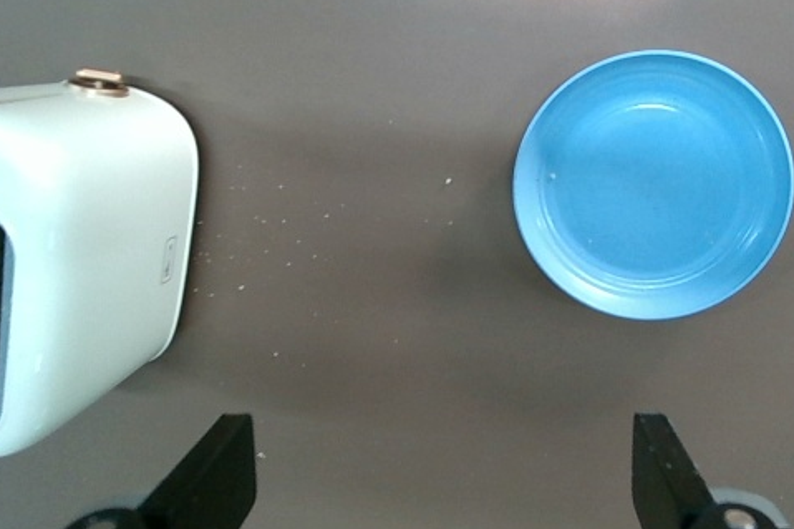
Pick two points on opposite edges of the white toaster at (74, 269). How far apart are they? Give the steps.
Physical size: about 23.2 cm
Opposite edges: (74, 77), (74, 413)
Size in pixels = 413 - 77 = 336 px
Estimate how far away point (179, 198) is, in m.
0.484
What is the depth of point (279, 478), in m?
0.571
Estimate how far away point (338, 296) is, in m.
0.529
